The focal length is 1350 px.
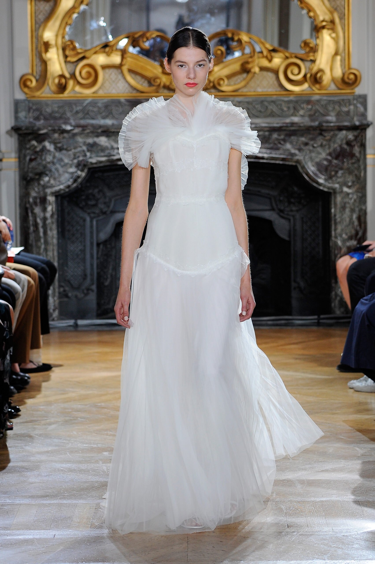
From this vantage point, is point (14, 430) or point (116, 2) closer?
point (14, 430)

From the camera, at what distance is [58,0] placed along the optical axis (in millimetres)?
13562

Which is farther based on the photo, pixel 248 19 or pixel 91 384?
pixel 248 19

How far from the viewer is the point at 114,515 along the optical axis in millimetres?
3518

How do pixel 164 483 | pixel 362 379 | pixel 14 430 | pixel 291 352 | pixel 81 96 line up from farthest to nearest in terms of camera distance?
pixel 81 96 → pixel 291 352 → pixel 362 379 → pixel 14 430 → pixel 164 483

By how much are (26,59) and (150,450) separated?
10.6 metres

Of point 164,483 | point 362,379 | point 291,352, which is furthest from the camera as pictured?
point 291,352

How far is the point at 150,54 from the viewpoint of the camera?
13.7 meters

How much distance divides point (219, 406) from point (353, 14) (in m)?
10.6

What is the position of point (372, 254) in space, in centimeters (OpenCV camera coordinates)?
(126, -19, 917)

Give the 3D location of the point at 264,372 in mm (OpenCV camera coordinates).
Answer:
(234, 275, 4098)

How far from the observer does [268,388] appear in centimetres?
409

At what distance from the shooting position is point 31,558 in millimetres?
3176

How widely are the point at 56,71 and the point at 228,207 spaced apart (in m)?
10.0

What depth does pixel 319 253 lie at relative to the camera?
47.0 ft

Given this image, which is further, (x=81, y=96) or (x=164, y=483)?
(x=81, y=96)

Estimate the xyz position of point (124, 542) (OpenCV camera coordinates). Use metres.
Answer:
(-0.15, 0.64, 3.33)

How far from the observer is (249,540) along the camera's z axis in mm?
3318

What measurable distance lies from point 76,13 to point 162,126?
10.2m

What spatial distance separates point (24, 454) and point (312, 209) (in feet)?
31.7

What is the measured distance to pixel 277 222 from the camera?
47.3 feet

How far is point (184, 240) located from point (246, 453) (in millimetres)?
600

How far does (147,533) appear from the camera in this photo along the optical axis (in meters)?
3.45
